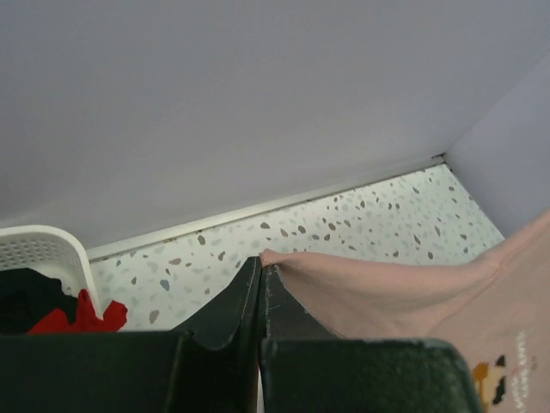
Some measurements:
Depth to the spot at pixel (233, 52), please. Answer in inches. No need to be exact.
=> 15
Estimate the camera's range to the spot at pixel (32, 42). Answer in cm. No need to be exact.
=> 27
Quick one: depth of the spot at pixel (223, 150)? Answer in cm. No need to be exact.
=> 51
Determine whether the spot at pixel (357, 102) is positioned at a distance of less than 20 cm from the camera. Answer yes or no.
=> no
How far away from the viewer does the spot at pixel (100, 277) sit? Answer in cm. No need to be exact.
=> 53
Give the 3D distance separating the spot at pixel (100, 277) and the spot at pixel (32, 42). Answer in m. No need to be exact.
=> 0.37
